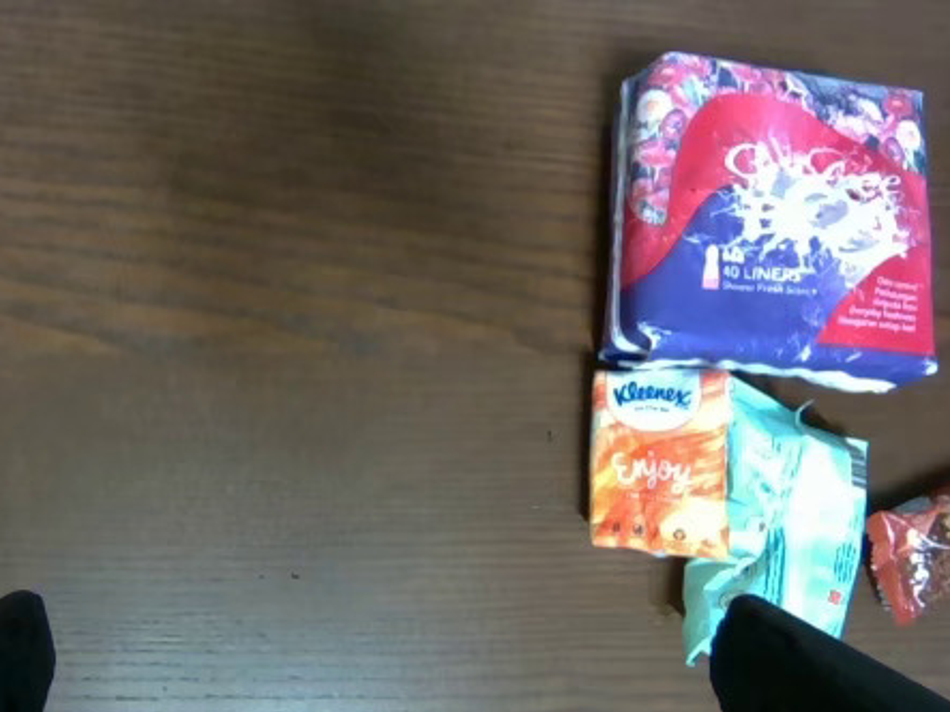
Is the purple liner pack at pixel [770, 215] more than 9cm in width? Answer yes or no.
Yes
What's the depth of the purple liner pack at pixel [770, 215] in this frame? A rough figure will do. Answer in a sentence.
It's about 26cm away.
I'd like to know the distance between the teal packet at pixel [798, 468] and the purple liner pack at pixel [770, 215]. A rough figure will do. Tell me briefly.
Just about 10cm.
